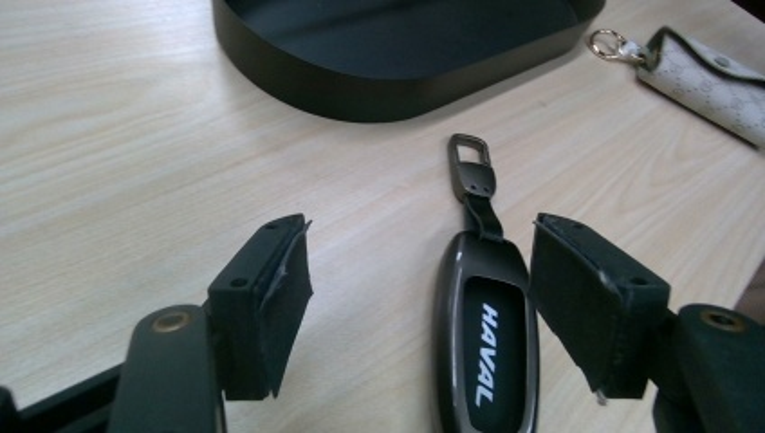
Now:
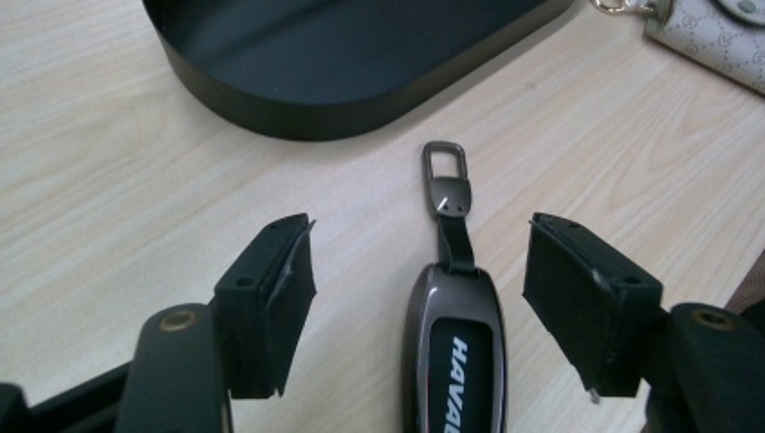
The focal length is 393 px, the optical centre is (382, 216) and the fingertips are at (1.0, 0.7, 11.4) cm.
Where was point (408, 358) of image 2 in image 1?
[439, 318]
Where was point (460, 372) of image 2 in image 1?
[492, 336]
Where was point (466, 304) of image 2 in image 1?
[497, 268]
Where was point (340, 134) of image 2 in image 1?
[372, 118]
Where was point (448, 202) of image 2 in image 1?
[475, 182]
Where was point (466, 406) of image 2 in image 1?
[498, 369]
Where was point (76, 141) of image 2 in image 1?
[120, 91]
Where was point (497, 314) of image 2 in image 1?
[527, 281]
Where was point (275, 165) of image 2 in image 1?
[311, 135]
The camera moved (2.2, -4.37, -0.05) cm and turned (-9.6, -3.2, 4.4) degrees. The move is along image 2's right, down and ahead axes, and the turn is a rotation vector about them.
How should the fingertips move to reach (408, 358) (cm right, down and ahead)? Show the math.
Match in image 1: (439, 318)
Lens distortion: small
With the camera's turn undone = (439, 318) rotated by (9.6, 3.2, -4.4) degrees = (465, 245)
Parallax in y = 245 - 358 = -113 px
Pixels from centre = 245 - 216 = 29 px
Depth = (focal length * move down - pixels from centre * move ahead) / parallax = (393 * (-4.37) - 29 * (-0.05)) / (-113) = (-1717.41 - (-1.45)) / (-113) = -1715.96 / (-113) = 15.2 cm
Right of the camera = (x - centre x) * depth / focal length = (408 - 382) * 15.2 / 393 = 1.0 cm
Down from the camera = (y - centre y) * depth / focal length = (358 - 216) * 15.2 / 393 = 5.5 cm
Offset = (right, down, depth) - fingertips = (1.0, 5.5, 15.2) - (1.0, 0.7, 11.4) = (0.0, 4.8, 3.8) cm
Between the fingers? no
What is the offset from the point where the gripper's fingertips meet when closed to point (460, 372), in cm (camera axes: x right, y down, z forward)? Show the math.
Match in image 1: (492, 336)
Lens distortion: small
With the camera's turn undone = (492, 336) rotated by (9.6, 3.2, -4.4) degrees = (518, 259)
Parallax in y = 259 - 372 = -113 px
Pixels from centre = 259 - 216 = 43 px
Depth = (focal length * move down - pixels from centre * move ahead) / parallax = (393 * (-4.37) - 43 * (-0.05)) / (-113) = (-1717.41 - (-2.15)) / (-113) = -1715.26 / (-113) = 15.2 cm
Right of the camera = (x - centre x) * depth / focal length = (460 - 382) * 15.2 / 393 = 3.0 cm
Down from the camera = (y - centre y) * depth / focal length = (372 - 216) * 15.2 / 393 = 6.0 cm
Offset = (right, down, depth) - fingertips = (3.0, 6.0, 15.2) - (1.0, 0.7, 11.4) = (2.0, 5.3, 3.8) cm
Between the fingers? no
